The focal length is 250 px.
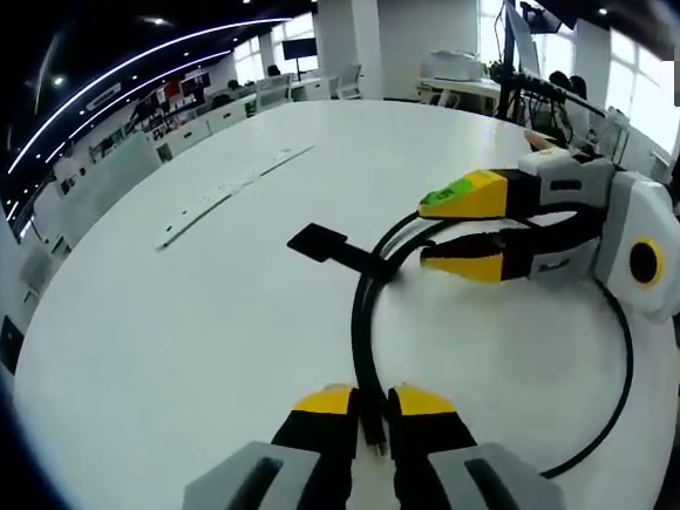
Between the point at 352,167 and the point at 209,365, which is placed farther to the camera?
the point at 352,167

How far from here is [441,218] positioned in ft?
0.399

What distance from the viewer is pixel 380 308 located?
6.23 inches

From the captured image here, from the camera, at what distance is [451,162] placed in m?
0.303

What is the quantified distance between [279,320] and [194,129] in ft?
7.674

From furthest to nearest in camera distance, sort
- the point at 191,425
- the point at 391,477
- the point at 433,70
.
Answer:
the point at 433,70, the point at 191,425, the point at 391,477

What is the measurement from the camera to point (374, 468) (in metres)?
0.088

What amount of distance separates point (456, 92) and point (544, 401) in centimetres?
250.8

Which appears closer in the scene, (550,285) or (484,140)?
(550,285)

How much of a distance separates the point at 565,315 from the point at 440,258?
0.115m

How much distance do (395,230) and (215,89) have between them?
5599mm

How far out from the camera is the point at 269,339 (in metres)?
0.154

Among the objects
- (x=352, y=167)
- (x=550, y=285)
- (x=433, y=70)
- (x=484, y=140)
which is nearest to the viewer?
(x=550, y=285)

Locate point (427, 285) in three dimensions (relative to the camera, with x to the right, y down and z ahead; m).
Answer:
(0.061, 0.021, 0.165)

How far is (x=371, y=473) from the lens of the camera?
87 millimetres

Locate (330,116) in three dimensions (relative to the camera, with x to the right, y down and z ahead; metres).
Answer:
(-0.035, -0.365, 0.583)

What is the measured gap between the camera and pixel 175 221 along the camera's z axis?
30.3 cm

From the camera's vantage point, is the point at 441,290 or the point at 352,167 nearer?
the point at 441,290

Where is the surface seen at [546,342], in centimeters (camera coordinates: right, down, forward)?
(13.3, 5.6, 11.2)

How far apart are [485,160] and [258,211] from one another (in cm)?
32.3

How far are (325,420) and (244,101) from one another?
271.1 cm

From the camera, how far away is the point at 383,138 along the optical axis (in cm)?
39.5

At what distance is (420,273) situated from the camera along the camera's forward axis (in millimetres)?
173
